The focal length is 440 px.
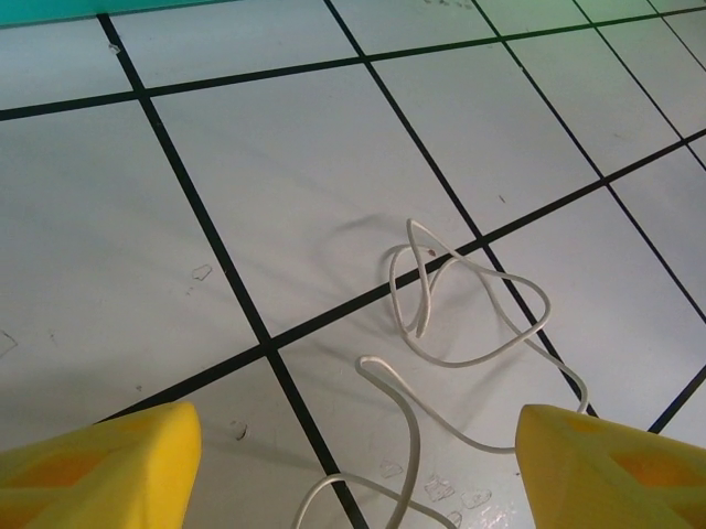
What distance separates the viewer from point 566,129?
237 mm

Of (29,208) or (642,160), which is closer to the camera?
(29,208)

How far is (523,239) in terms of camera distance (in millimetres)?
192

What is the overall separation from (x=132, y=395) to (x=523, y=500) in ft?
0.416

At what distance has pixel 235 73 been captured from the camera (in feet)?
0.560

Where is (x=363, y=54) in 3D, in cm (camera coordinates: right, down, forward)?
(0.6, -9.9, 20.1)

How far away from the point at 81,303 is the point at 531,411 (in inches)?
4.64

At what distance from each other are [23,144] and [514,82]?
225mm

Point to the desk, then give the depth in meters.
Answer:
[277,165], 0.161 meters

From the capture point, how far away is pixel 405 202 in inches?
6.92

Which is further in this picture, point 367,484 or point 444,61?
point 444,61

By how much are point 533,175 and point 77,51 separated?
19.6 centimetres

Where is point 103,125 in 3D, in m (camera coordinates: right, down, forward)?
(-0.082, -0.047, 0.143)

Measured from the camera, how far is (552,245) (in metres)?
0.197

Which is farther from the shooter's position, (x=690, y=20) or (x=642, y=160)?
(x=690, y=20)

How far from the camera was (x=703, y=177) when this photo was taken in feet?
0.884

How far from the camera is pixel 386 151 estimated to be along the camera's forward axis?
0.183 meters

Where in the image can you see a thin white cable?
(425,291)

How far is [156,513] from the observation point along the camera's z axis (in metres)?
0.076
